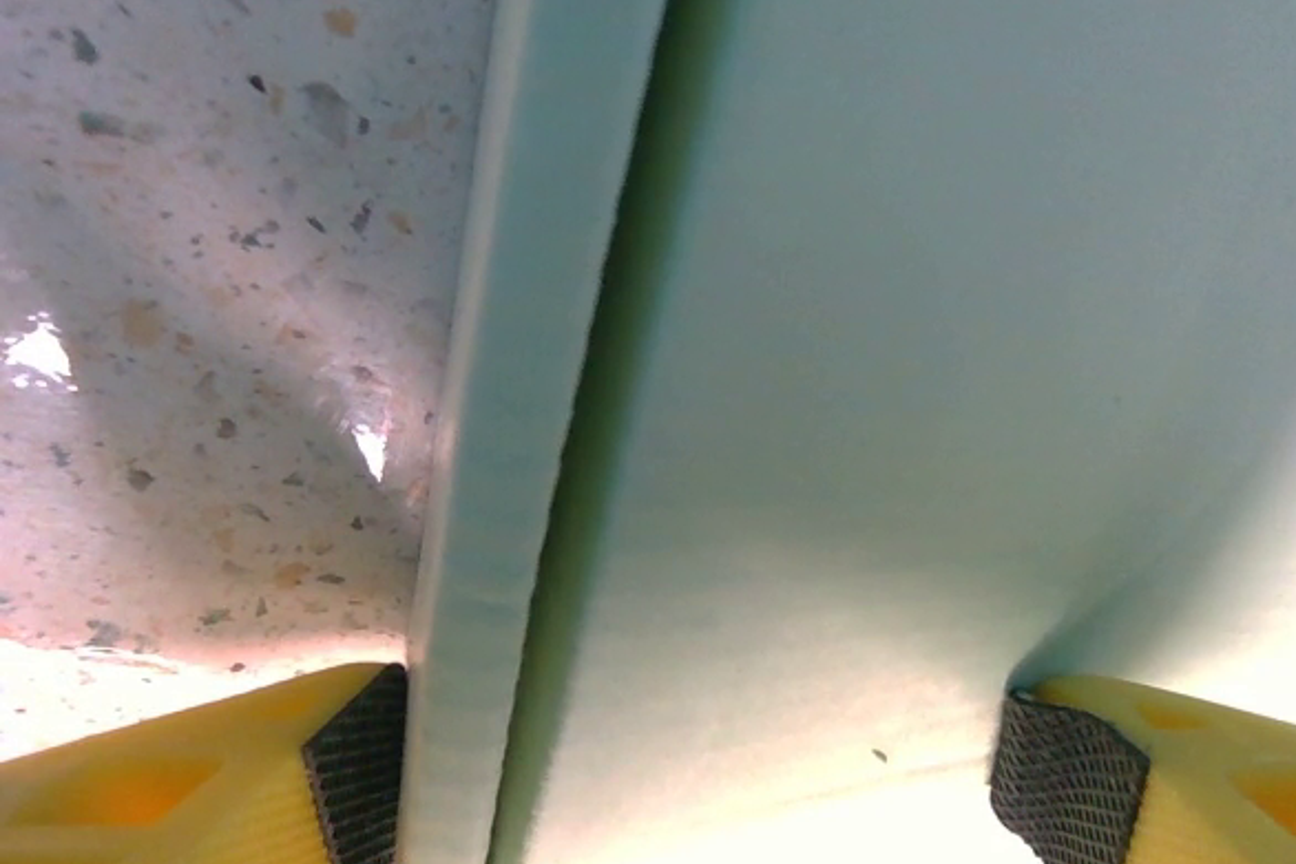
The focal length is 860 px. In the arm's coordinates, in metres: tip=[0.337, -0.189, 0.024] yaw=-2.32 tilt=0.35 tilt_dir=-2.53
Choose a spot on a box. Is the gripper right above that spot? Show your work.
Box: at (885, 306)
Spot straight below the gripper: (698, 658)
Gap right in the image ≈ 0.022 m
Gap up in the image ≈ 0.040 m
Image right, in the arm's axes = (cos(yaw), sin(yaw)) = (cos(-2.32), sin(-2.32)) = (-0.681, -0.732)
Image up, in the arm's axes = (-sin(yaw), cos(yaw)) = (0.732, -0.681)
Move = gap right * image right + gap up * image up = 0.022 * (-0.681, -0.732) + 0.040 * (0.732, -0.681) = (0.014, -0.043) m
Goal = tip + move = (0.337, -0.189) + (0.014, -0.043) = (0.351, -0.232) m
Length of the move = sqrt(0.014^2 + (-0.043)^2) = 0.045 m
Lined up (within 0.02 m)? 0.045 >= 0.02, so no
